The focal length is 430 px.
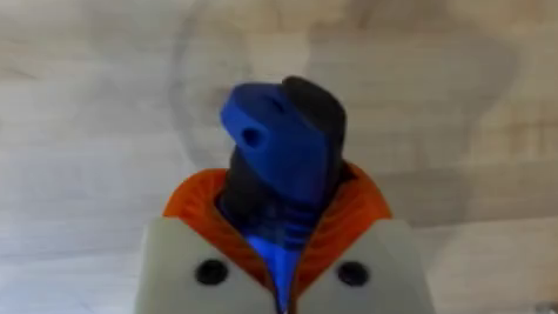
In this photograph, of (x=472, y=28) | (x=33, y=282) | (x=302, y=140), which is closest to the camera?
(x=302, y=140)

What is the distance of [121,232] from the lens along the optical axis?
34.2 cm

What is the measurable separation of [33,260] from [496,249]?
375 millimetres

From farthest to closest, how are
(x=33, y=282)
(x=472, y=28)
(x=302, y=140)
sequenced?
(x=33, y=282), (x=472, y=28), (x=302, y=140)

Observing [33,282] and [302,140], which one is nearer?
[302,140]

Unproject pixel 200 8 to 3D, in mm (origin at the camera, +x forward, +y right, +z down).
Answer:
(304, -55, -104)

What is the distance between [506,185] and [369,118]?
12.2cm

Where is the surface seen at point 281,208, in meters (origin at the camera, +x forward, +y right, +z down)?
(0.171, 0.001, 0.021)

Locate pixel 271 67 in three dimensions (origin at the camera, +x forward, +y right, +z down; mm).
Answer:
(314, -5, -65)

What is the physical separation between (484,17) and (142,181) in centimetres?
27.9

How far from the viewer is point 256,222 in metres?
0.172

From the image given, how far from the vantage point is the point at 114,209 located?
0.338m

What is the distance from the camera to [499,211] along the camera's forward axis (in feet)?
1.116

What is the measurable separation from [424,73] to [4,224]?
34.6cm

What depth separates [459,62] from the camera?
12.37 inches

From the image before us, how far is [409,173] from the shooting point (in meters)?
0.333

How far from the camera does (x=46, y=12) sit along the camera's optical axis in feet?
0.999

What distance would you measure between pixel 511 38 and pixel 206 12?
0.717ft

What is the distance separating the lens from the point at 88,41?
0.310m

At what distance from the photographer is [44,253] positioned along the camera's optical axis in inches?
13.59

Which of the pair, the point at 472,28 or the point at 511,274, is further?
the point at 511,274

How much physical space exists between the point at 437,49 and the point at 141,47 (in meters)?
0.213

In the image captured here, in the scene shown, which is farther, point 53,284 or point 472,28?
point 53,284
